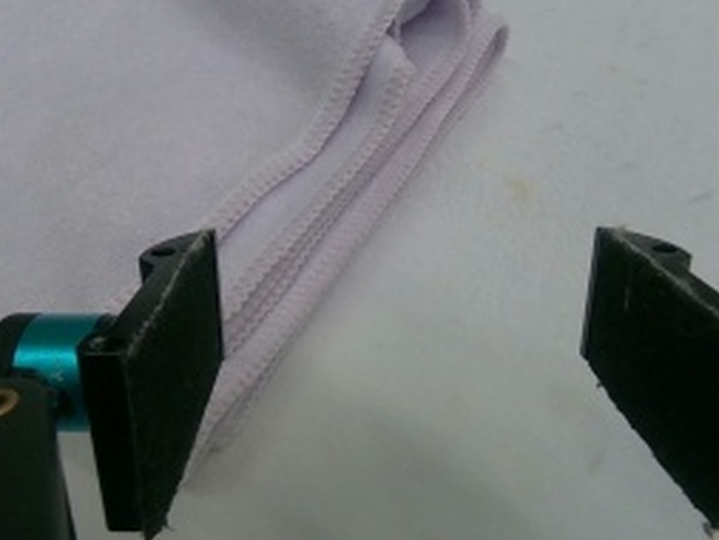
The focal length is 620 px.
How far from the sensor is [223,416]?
0.145m

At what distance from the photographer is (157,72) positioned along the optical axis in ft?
0.624

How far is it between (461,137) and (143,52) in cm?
10.7

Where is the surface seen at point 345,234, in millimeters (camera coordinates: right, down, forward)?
(-4, -10, 177)

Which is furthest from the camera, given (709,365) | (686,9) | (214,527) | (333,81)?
(686,9)

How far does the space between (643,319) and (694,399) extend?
0.013 m

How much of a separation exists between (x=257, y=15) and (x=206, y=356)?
0.127 meters

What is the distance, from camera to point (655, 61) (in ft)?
0.751

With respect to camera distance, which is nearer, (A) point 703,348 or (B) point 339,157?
(A) point 703,348

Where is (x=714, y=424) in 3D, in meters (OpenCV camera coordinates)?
(0.040, 0.018, 0.072)

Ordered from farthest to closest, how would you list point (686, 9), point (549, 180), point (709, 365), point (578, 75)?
point (686, 9) → point (578, 75) → point (549, 180) → point (709, 365)

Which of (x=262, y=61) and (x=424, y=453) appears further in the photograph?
(x=262, y=61)

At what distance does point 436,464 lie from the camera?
0.139 m

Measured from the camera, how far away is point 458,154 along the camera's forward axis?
19.8 cm

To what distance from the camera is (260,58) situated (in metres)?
0.184

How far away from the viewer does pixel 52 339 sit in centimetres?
7.7

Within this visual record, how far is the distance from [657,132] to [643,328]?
0.145 m

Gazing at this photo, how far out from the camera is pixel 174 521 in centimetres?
13.1

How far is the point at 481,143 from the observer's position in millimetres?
201

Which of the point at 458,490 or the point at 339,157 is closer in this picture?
the point at 458,490

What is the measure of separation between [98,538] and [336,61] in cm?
13.1

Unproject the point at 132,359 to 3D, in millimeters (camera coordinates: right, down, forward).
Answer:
(-25, 10, 67)
